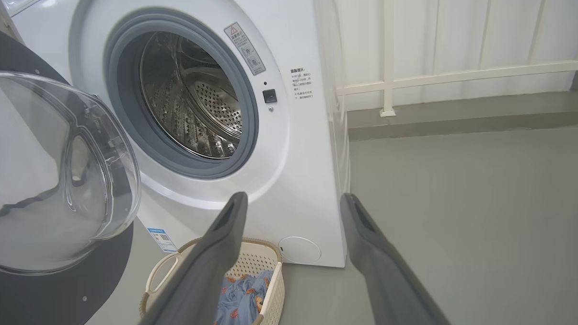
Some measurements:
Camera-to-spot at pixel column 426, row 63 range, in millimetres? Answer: 1037 millimetres
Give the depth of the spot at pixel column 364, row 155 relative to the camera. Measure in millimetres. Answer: 1027 millimetres
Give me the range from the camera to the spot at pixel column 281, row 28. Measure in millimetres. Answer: 326 millimetres
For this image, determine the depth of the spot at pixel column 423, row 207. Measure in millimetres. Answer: 712 millimetres
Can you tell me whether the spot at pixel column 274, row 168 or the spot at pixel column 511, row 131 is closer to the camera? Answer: the spot at pixel column 274, row 168
